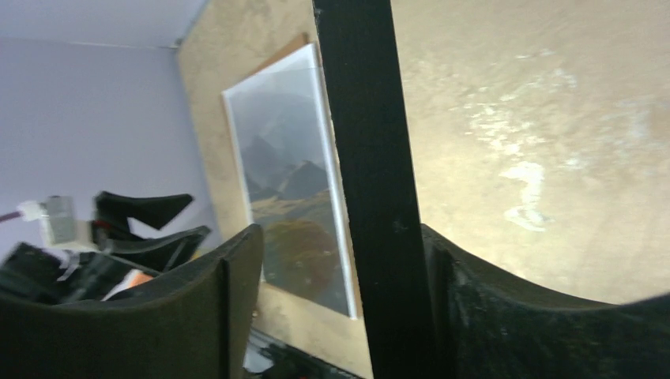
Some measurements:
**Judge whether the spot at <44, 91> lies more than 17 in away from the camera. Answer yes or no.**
yes

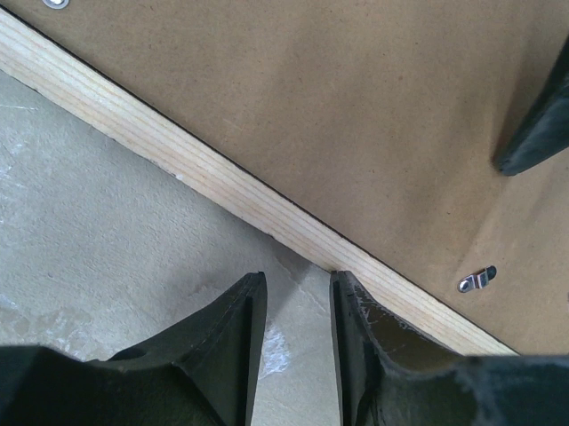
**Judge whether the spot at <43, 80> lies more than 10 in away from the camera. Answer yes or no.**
no

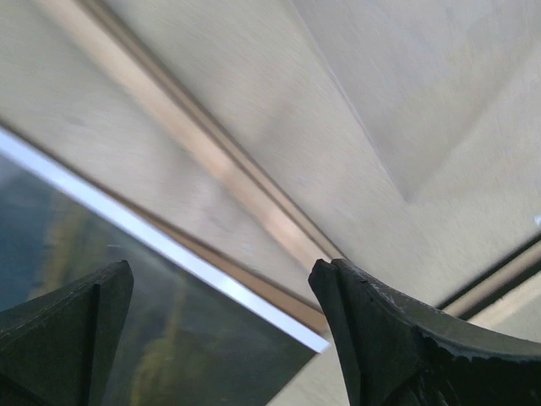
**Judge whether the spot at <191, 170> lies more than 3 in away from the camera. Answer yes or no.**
yes

